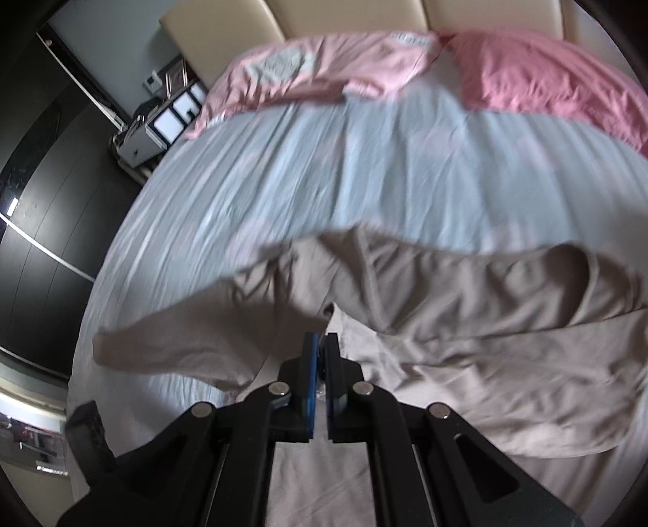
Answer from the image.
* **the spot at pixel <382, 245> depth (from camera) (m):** 0.230
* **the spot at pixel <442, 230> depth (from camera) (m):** 0.215
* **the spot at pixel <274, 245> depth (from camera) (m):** 0.281
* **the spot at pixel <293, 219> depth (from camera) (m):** 0.290
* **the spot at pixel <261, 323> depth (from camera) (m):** 0.237
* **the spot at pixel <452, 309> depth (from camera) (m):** 0.181
